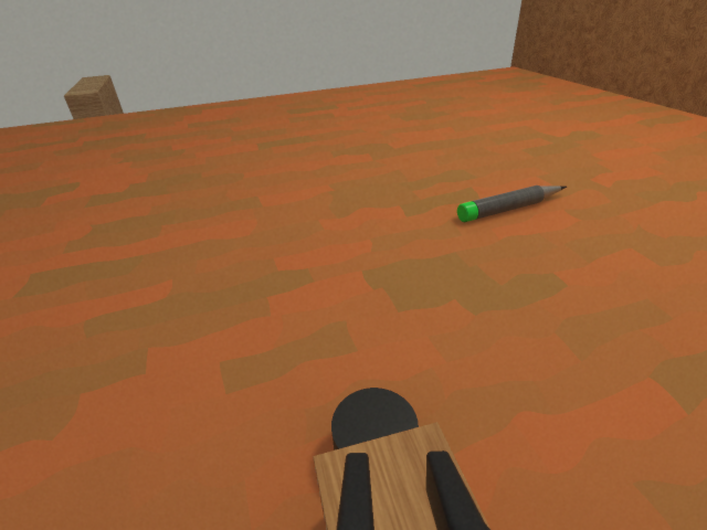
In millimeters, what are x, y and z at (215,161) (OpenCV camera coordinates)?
(-186, -139, 551)

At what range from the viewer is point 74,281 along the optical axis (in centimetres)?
34.2

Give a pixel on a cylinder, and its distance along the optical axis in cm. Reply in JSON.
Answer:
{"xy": [370, 416], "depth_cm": 20.3}

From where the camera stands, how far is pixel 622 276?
31.8cm

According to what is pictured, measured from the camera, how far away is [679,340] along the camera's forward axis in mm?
263

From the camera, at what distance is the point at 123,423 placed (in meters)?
0.229

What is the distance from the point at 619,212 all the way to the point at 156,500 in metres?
0.439

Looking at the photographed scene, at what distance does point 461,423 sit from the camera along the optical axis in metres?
0.221

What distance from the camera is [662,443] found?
20.8cm

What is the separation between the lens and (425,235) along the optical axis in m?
0.378

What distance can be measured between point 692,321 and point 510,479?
0.604ft

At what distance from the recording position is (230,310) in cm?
30.3

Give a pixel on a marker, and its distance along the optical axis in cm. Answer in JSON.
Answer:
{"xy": [505, 202], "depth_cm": 39.5}

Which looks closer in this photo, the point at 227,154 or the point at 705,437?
the point at 705,437

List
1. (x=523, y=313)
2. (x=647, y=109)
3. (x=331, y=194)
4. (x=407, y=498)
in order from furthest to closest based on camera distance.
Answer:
(x=647, y=109) → (x=331, y=194) → (x=523, y=313) → (x=407, y=498)

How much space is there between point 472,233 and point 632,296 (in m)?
0.133

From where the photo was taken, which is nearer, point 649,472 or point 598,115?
point 649,472

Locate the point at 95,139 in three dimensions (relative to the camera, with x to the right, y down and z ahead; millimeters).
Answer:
(-411, -200, 651)

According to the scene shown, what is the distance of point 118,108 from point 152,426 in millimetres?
1771
